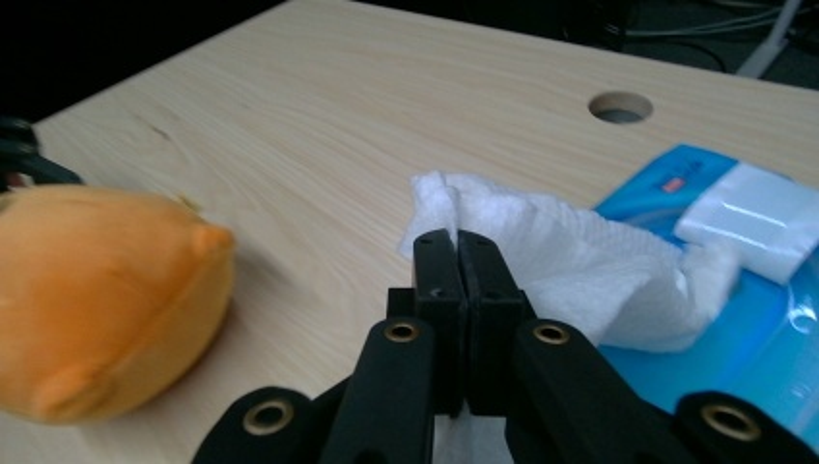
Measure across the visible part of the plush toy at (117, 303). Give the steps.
Physical size ≈ 10.9 cm
Opposite edges: (117, 190), (117, 414)
Size in the image = 414 - 190 = 224 px
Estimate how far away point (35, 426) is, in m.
0.241
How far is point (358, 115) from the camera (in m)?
0.407
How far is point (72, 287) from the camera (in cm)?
17.6
